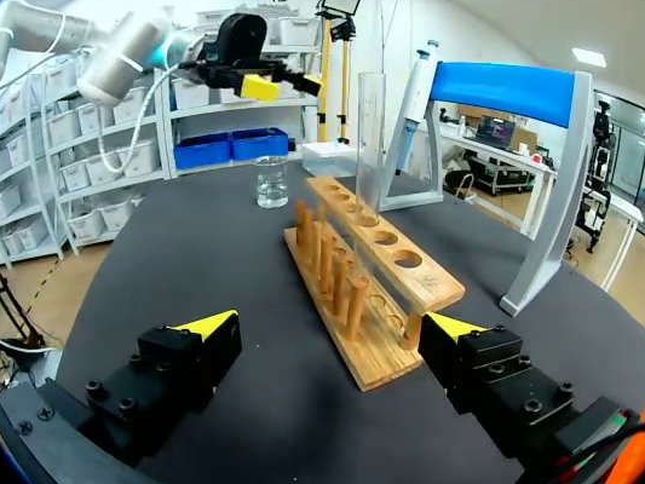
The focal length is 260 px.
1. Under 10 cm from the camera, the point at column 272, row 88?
No.
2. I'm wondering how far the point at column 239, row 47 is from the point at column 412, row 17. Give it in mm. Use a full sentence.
The point at column 412, row 17 and the point at column 239, row 47 sit about 3047 mm from each other.
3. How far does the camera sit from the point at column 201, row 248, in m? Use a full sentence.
The point at column 201, row 248 lies at roughly 0.336 m from the camera.
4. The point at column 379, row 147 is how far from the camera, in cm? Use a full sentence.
The range from the camera to the point at column 379, row 147 is 18.1 cm.
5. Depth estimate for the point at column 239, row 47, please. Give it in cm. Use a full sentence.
The point at column 239, row 47 has a depth from the camera of 25.1 cm.
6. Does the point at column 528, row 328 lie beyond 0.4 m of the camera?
No.
